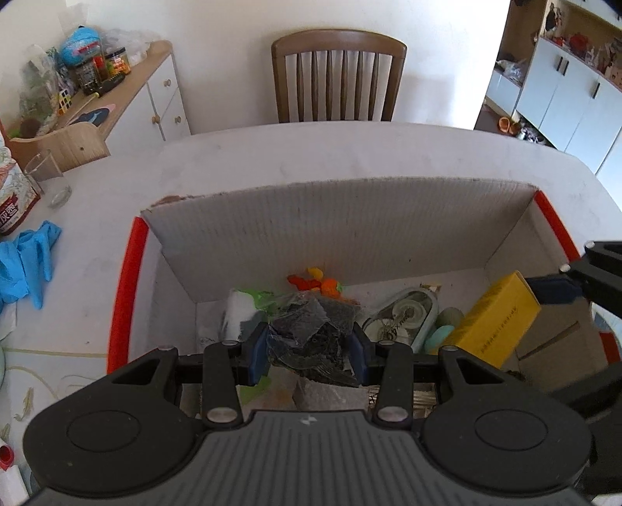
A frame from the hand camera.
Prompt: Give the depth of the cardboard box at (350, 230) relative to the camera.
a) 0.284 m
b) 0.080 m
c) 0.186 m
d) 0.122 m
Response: c

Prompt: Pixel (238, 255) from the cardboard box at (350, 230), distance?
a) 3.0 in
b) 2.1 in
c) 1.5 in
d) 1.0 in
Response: a

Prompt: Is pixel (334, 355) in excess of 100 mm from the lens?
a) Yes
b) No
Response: a

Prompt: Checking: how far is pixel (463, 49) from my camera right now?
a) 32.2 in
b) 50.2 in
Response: a

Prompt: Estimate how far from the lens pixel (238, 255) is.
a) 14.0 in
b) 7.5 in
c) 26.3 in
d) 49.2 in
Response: b

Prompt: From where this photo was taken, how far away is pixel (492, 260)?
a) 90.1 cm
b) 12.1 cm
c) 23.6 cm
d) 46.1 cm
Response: c

